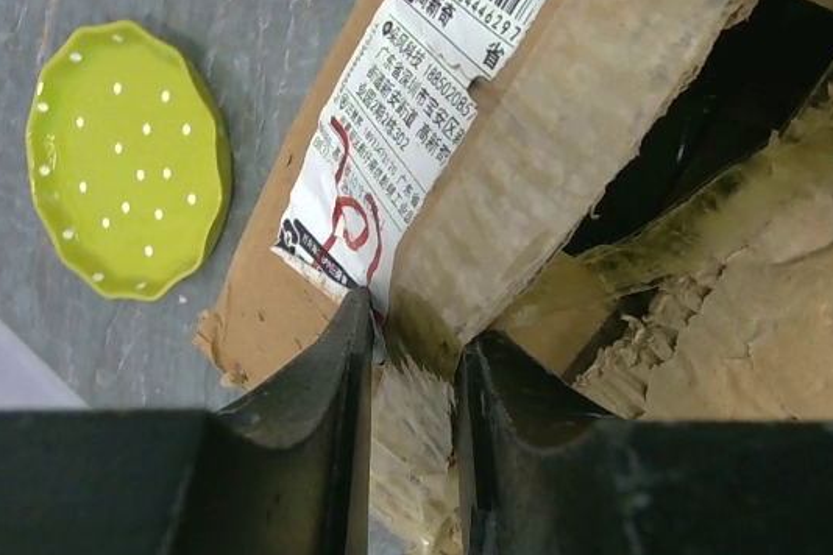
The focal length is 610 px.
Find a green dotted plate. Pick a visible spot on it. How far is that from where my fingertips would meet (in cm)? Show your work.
Where the fingertips would meet: pixel (419, 299), depth ≈ 14.9 cm
Green dotted plate: pixel (127, 145), depth ≈ 44.2 cm
Ahead = object depth - fingertip depth = 44.2 - 14.9 = 29.3 cm
Right of the fingertips ≈ -21.5 cm
Down from the fingertips ≈ -7.5 cm
Total distance = √(ahead² + right² + down²) = √(29.3² + (-21.5)² + (-7.5)²) = 37.1 cm
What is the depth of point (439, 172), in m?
0.119
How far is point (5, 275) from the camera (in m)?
0.541
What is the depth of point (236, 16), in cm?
39.7
